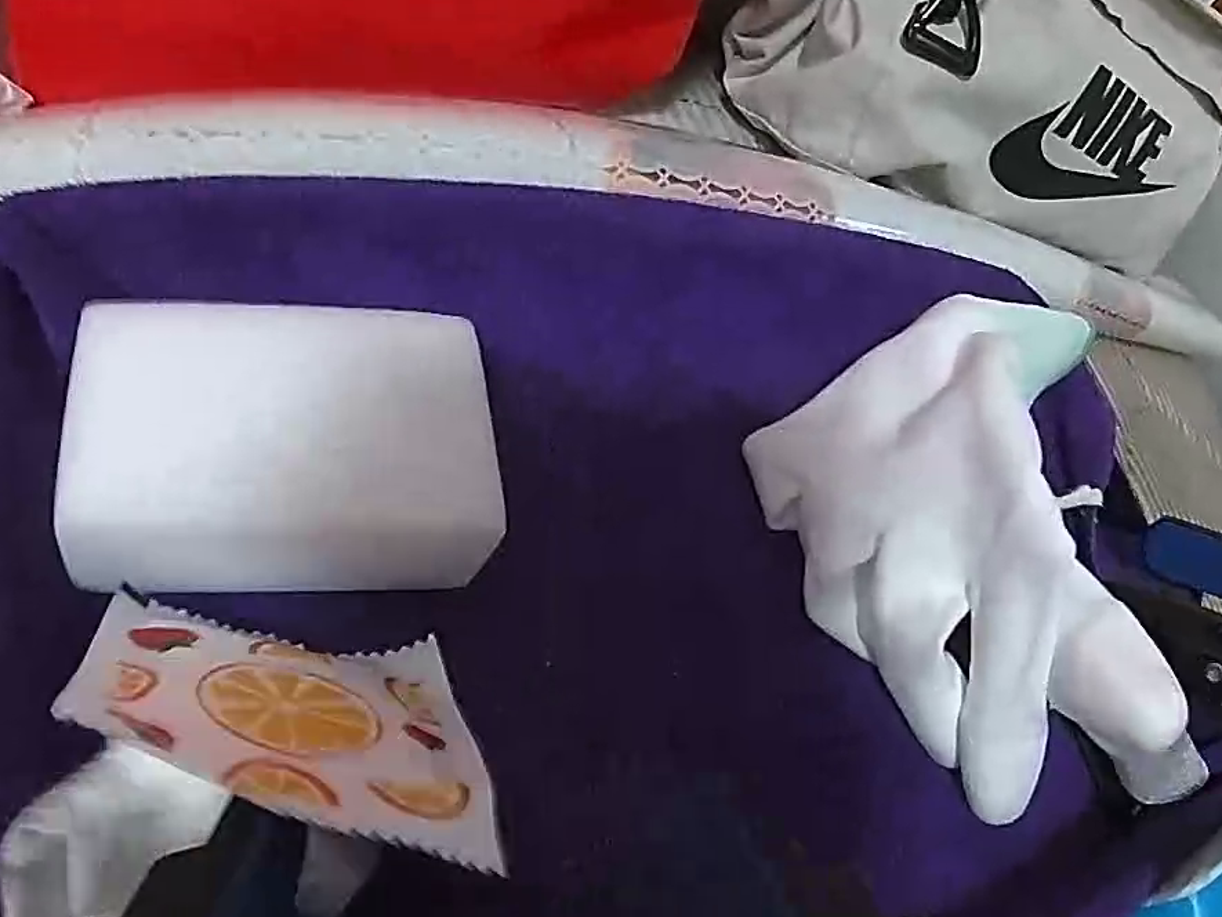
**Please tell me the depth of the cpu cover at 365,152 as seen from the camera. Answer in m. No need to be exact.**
Not found.

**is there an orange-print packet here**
Yes.

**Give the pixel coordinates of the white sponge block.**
279,459

